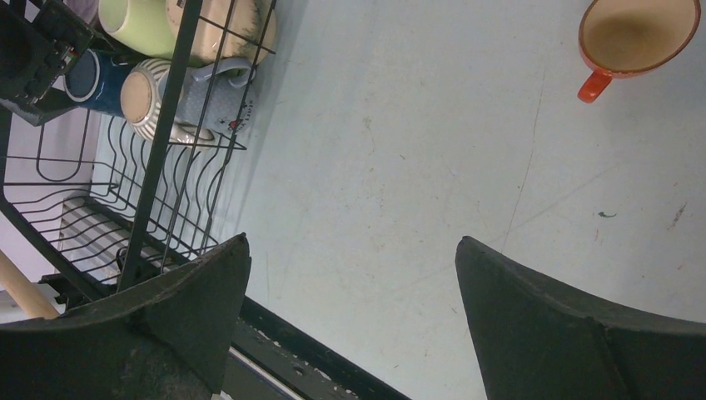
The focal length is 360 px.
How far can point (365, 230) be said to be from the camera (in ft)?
1.316

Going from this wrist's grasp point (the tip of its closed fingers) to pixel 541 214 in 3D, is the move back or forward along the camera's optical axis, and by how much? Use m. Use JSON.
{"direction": "forward", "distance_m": 0.170}

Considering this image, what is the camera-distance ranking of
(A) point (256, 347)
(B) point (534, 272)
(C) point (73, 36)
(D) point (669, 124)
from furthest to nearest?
(A) point (256, 347) → (C) point (73, 36) → (D) point (669, 124) → (B) point (534, 272)

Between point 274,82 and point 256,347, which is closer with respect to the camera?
point 274,82

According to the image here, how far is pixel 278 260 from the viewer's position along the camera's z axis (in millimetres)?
459

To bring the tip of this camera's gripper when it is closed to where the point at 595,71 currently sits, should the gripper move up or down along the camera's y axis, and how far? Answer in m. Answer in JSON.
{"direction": "up", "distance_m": 0.110}

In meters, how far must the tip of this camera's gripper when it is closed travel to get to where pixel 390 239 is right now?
0.242

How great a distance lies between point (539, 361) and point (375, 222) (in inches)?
12.34

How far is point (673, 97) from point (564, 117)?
73 mm

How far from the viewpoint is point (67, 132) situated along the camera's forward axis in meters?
0.646

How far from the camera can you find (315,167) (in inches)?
16.74

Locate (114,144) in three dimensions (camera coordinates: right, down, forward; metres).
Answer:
(-0.412, -0.095, 0.606)

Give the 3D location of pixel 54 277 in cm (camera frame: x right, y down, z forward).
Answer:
(-37.7, 9.7, 44.4)

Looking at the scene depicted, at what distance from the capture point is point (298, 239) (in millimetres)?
443

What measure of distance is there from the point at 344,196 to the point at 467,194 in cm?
13.6

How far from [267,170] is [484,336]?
1.258 ft

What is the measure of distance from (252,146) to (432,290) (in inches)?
11.25

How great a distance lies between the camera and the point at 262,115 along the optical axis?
456mm

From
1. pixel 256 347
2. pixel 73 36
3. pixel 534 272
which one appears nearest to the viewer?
pixel 534 272

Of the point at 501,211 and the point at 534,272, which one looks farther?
the point at 501,211

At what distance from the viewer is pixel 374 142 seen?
389mm

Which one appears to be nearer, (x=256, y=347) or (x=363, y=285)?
(x=363, y=285)

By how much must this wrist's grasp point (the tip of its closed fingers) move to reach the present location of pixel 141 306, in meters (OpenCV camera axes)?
(-0.045, 0.006, -0.073)

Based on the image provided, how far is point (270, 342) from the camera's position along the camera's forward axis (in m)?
0.472

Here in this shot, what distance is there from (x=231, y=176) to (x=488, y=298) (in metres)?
0.434

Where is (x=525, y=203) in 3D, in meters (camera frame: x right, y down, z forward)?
(0.154, 0.003, 0.325)

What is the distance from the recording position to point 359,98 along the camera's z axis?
1.293 ft
